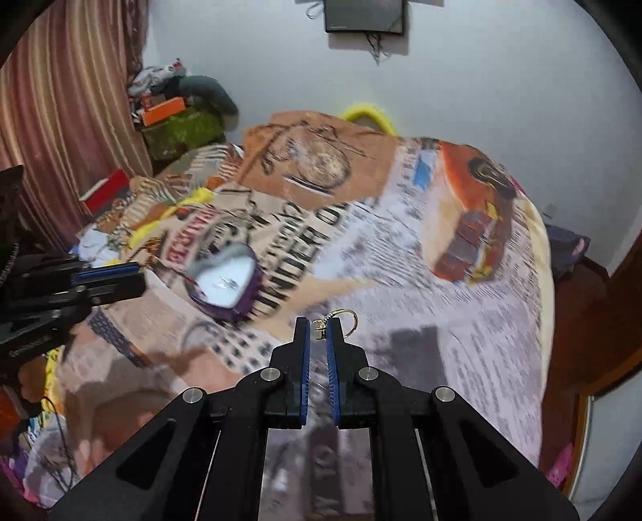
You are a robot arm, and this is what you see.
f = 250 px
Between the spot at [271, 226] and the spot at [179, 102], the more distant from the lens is the spot at [179, 102].
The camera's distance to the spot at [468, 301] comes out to 9.8 inches.
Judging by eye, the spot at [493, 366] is 7.5 inches from the camera.
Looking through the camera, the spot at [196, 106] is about 48.5 inches away.
